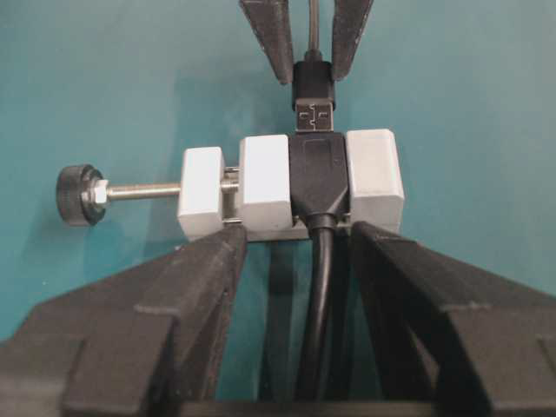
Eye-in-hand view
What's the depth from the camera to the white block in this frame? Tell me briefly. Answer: Close to 13.7 cm.
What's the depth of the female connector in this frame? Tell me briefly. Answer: Close to 14.3 cm.
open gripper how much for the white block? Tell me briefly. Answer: Just about 1.3 cm.
